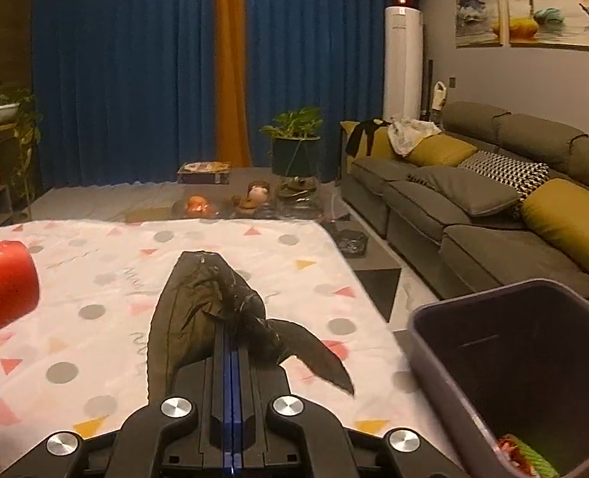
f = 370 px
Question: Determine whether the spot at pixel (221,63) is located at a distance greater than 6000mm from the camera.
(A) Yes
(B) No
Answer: B

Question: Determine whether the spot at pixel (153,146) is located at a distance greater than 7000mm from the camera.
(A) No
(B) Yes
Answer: A

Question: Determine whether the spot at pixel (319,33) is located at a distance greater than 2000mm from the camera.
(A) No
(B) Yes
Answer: B

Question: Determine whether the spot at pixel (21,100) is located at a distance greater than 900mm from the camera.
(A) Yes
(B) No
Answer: A

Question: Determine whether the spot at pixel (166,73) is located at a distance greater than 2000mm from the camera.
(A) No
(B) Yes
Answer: B

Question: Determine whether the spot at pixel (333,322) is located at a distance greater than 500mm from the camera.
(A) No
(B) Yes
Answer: A

